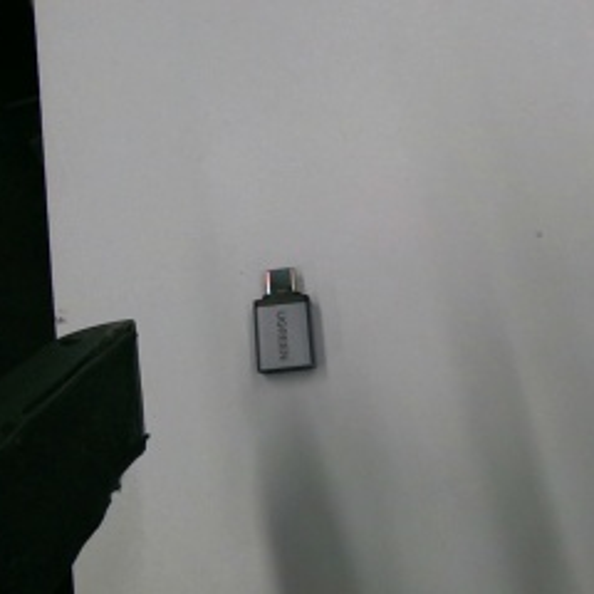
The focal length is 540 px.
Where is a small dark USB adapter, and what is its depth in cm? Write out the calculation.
Location: (280, 308)
Edges: (280, 271), (285, 370)
Size in the image = sqrt((285 - 280)^2 + (370 - 271)^2) = 99 px
Physical size ≈ 2.7 cm
Depth = focal length * physical size / size in the image = 540 * 2.7 / 99 = 14.7 cm
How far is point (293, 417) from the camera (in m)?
0.134
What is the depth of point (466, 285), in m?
0.142
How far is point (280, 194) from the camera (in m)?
0.151
